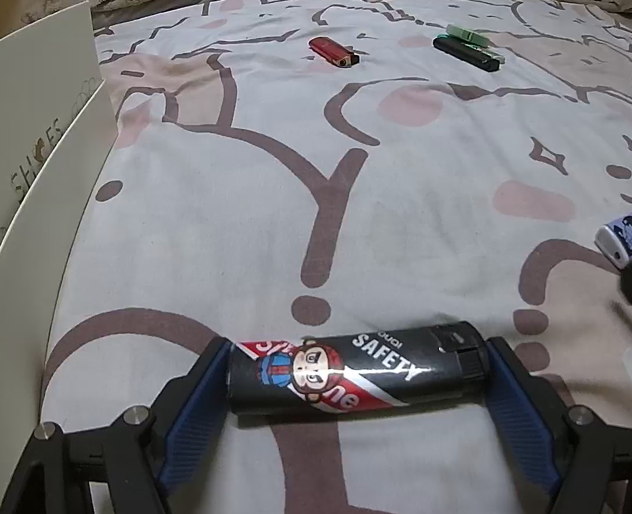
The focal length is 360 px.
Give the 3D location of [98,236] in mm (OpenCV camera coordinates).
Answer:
(-116, -10, 164)

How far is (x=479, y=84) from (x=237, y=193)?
206 millimetres

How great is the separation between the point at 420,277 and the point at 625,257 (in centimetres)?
9.7

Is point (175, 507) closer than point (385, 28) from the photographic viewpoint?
Yes

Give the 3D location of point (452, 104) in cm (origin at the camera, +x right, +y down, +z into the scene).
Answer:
(8.9, -10.1, 20.7)

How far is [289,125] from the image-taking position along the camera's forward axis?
0.687 feet

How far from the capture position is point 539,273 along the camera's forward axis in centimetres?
12.0

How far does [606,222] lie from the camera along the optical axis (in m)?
0.13

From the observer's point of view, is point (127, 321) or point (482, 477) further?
point (127, 321)

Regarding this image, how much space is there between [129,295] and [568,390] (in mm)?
169

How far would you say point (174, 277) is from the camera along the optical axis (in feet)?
0.46

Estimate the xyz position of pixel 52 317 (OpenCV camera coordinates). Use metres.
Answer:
(-0.126, 0.029, 0.132)

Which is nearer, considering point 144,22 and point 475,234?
point 475,234

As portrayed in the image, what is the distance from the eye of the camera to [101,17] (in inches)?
21.53

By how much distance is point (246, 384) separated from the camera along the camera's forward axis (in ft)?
0.32

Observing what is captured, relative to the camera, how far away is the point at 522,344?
0.10 m

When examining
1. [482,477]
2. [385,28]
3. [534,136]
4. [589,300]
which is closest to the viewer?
[482,477]

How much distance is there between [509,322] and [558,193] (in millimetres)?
87

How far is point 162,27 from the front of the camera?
0.45 meters

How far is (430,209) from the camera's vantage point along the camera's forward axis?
14.9 centimetres

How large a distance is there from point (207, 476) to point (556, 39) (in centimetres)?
59.8

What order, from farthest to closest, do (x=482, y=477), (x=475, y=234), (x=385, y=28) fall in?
(x=385, y=28)
(x=475, y=234)
(x=482, y=477)

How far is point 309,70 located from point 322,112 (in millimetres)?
84
